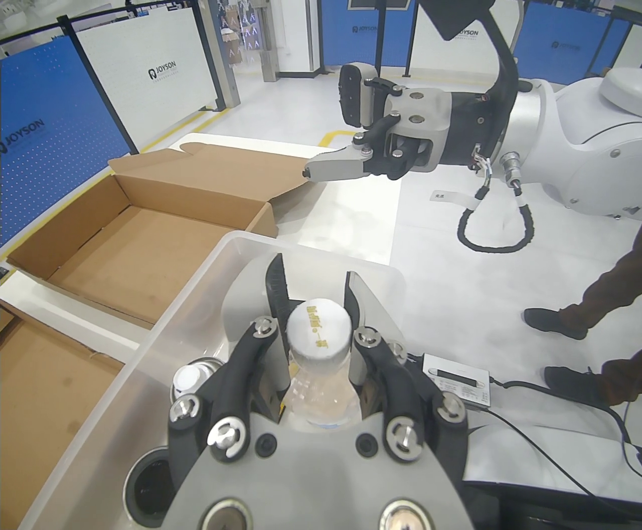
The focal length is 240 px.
Seen from the camera, the spot at pixel (140, 370) lies at a depth of 186 mm.
Seen from the camera, the spot at pixel (188, 422) lies at a depth of 68 mm.
Seen from the camera, the spot at pixel (420, 245) lies at a depth of 1376 mm.
Seen from the camera, the spot at pixel (354, 47) lies at a depth of 3547 mm.
Seen from the camera, the spot at pixel (103, 346) lies at a depth of 289 mm.
